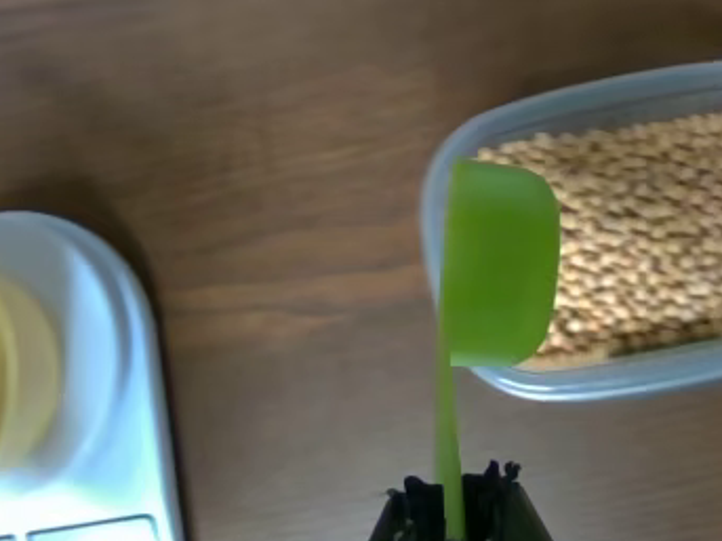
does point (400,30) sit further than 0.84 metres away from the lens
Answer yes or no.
no

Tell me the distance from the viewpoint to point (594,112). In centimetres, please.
Looks like 27.0 centimetres.

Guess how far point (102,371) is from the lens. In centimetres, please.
I'd estimate 33.3 centimetres.

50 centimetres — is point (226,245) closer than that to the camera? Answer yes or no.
yes

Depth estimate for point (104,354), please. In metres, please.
Maybe 0.334 metres.

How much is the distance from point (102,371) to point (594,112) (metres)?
~0.250 metres

